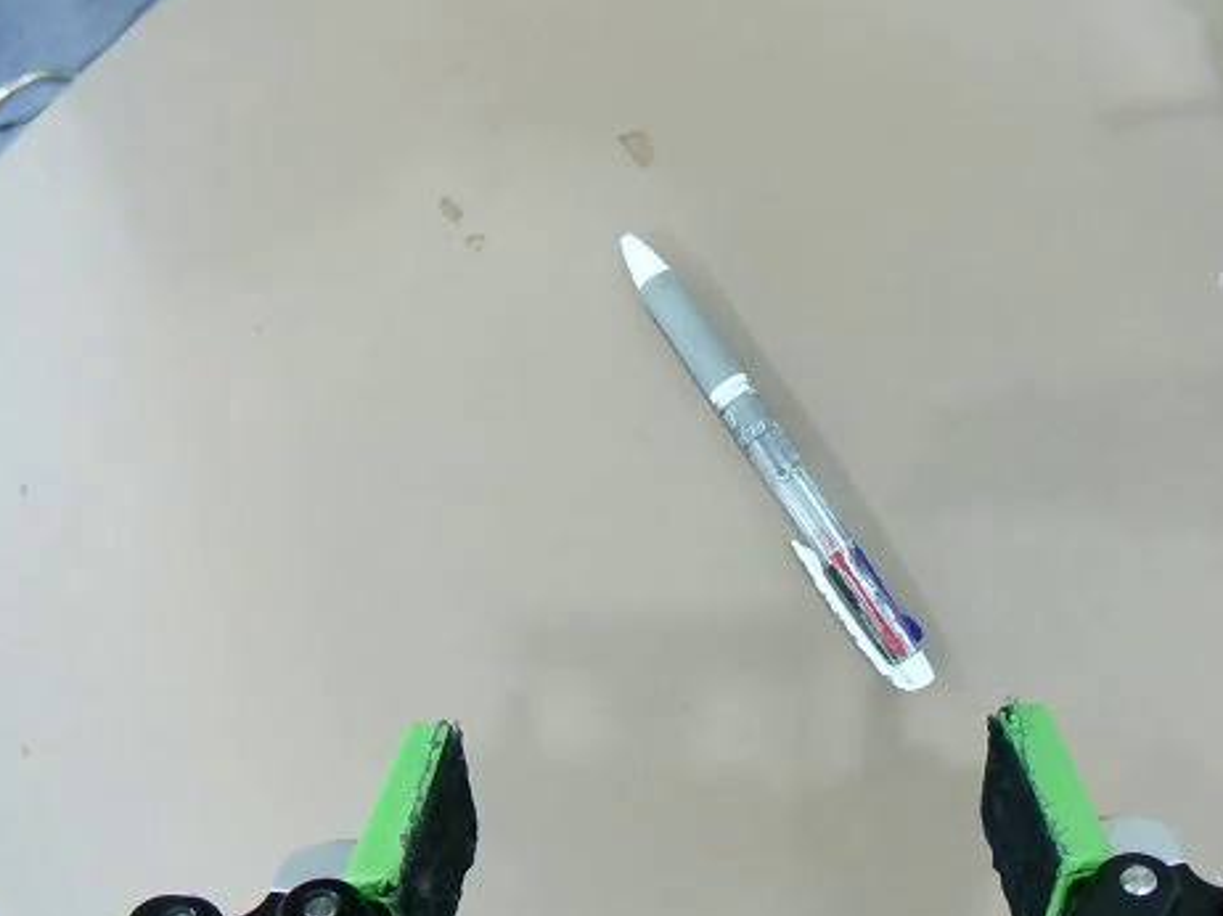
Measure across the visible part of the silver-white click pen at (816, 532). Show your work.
True size ~ 13.8 cm
Opposite edges: (620, 248), (923, 686)
Apparent size = sqrt((923 - 620)**2 + (686 - 248)**2) = 533 px
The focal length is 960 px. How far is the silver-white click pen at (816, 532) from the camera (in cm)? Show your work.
Distance from the camera = focal length * true size / apparent size = 960 * 13.8 / 533 = 24.9 cm
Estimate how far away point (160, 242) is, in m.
0.283
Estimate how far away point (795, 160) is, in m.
0.255
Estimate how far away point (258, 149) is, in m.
0.281
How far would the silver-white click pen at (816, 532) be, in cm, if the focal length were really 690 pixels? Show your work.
Distance from the camera = focal length * true size / apparent size = 690 * 13.8 / 533 = 17.9 cm
